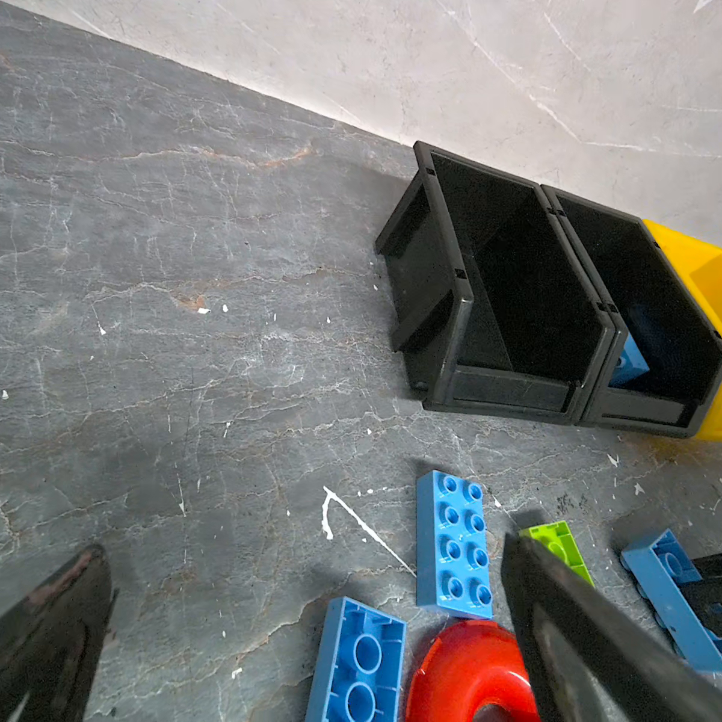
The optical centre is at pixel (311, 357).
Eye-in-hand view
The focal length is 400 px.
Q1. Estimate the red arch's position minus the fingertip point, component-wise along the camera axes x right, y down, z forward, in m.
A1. [0.076, 0.097, 0.098]

